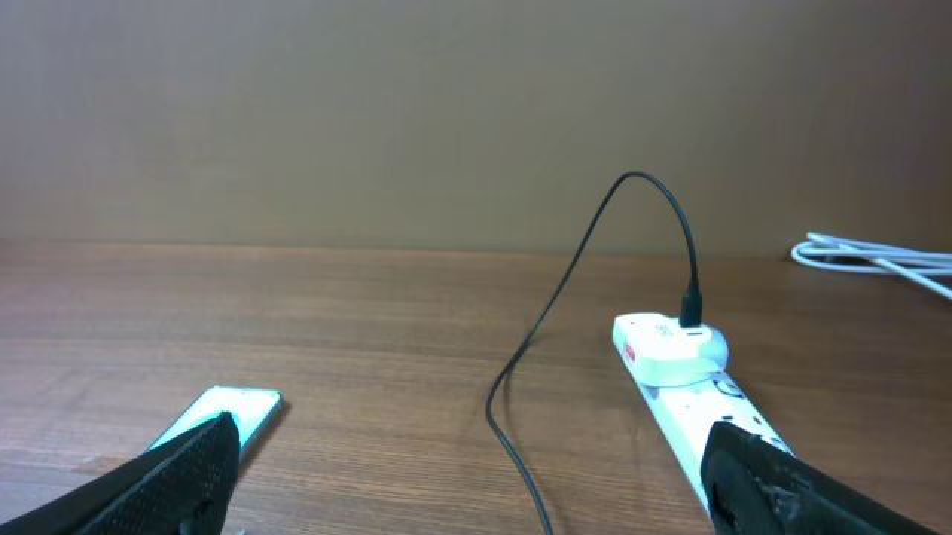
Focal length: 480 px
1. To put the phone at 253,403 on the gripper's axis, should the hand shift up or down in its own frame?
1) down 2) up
1
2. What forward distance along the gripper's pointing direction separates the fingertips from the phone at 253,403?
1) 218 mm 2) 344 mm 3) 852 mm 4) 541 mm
1
